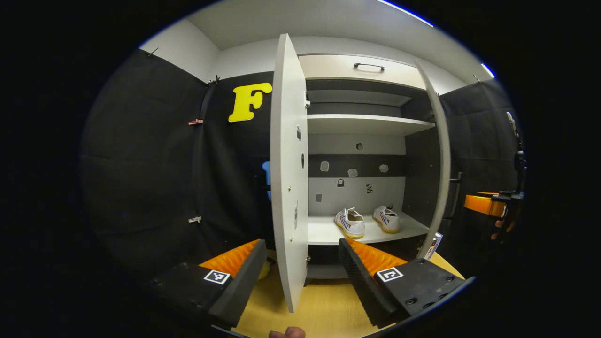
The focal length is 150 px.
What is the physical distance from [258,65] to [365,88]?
0.894m

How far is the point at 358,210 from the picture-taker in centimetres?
69.4

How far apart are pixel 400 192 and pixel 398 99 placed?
531mm

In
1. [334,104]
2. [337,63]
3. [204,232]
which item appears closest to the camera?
[337,63]

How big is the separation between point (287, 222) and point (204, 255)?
100.6cm

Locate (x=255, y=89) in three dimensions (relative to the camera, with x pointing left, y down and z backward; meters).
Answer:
(0.301, -0.620, -0.840)

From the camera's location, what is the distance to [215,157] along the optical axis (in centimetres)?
83.2

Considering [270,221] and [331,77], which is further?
[270,221]

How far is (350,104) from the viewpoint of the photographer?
2.172ft

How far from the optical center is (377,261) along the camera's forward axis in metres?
0.086

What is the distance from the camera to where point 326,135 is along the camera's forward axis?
0.700 metres

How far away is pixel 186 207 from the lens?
69.9cm

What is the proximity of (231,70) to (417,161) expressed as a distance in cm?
143.2

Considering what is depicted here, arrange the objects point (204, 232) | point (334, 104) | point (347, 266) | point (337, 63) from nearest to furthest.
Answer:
point (347, 266)
point (337, 63)
point (334, 104)
point (204, 232)

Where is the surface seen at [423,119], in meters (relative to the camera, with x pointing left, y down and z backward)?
(-0.502, -0.237, -0.422)

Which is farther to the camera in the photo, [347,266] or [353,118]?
[353,118]

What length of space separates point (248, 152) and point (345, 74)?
69.4 cm

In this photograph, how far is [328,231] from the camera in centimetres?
51.6

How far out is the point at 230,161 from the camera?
33.41 inches

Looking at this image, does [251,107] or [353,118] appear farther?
[251,107]

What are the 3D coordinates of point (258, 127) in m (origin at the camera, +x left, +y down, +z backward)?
(0.248, -0.293, -0.840)

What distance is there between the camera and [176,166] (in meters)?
0.660

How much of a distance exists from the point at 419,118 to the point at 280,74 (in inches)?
23.99
